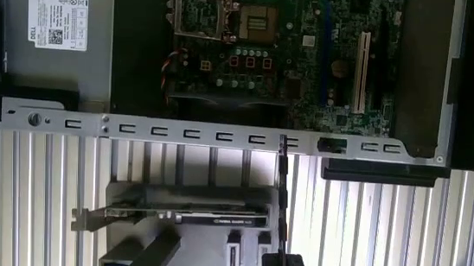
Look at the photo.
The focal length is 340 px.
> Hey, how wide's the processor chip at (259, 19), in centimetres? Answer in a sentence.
The breadth of the processor chip at (259, 19) is about 4.1 centimeters.
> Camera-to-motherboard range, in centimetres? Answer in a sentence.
In camera coordinates, the motherboard has a depth of 37.6 centimeters.
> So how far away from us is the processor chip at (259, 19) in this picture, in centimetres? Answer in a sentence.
The distance between the camera and the processor chip at (259, 19) comes out to 37.4 centimeters.
